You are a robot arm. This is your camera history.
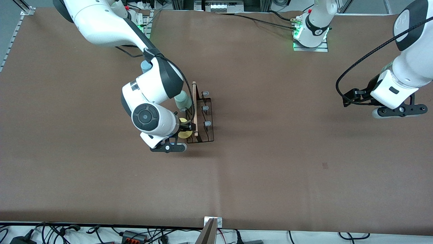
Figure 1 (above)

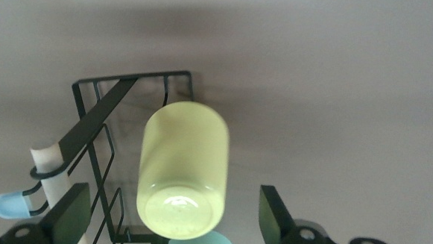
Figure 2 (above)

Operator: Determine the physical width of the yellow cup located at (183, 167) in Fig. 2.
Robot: 6.4 cm
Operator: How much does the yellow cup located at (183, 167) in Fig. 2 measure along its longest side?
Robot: 10.4 cm
